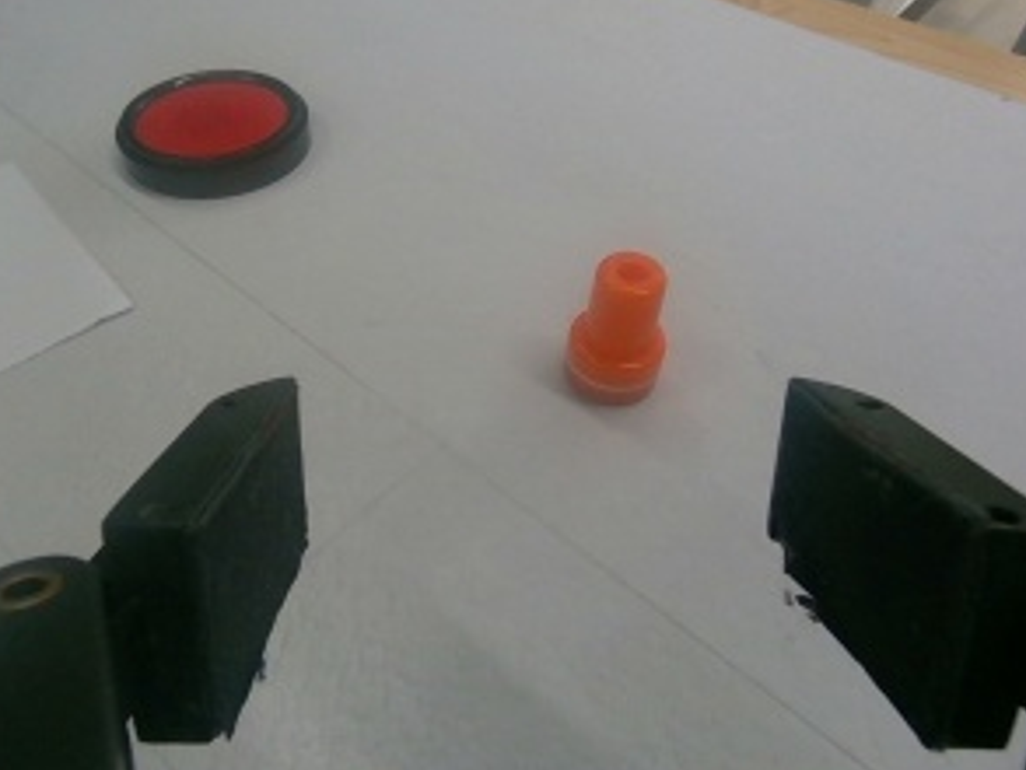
Q: What is the maximum extent of the small orange plastic stamper? Measure in centimeters.
A: roughly 4.0 cm
Q: Looking at the picture, what's the actual width of the small orange plastic stamper? Measure in centimeters.
A: roughly 2.4 cm
Q: Give me the range from the camera to the small orange plastic stamper. Measure in centimeters.
A: roughly 19.1 cm
Q: Quick check: how far is the small orange plastic stamper near x=618, y=327 from the tabletop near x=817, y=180? Measure in centimeters.
A: roughly 14.2 cm
